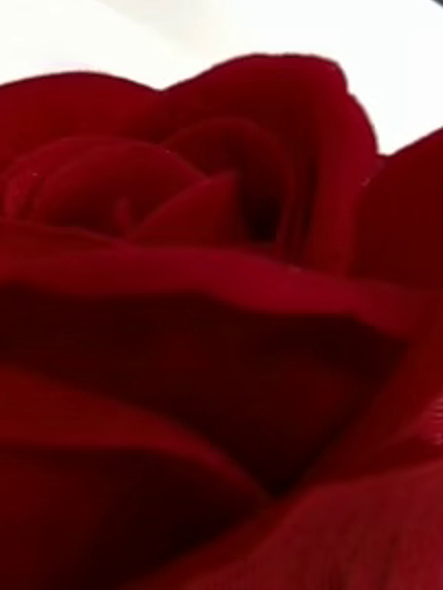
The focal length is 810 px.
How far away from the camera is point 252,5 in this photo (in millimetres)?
363

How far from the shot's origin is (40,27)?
12.02 inches

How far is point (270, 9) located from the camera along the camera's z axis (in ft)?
1.211

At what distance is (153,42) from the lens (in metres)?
0.335
